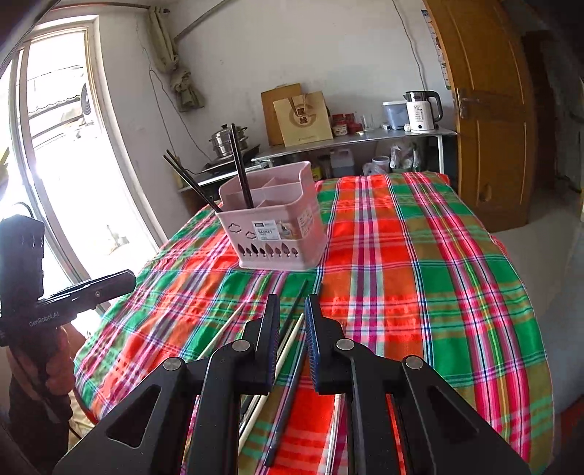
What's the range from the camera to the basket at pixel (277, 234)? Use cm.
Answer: ~31.9 cm
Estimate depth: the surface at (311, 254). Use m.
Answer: ~0.336 m
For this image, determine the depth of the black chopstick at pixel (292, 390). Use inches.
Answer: ~7.4 in
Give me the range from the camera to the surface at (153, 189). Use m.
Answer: ~1.278 m
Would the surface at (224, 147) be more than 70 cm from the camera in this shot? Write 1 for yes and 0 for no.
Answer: 1
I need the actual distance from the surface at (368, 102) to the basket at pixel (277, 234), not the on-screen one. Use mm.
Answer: ~1473 mm
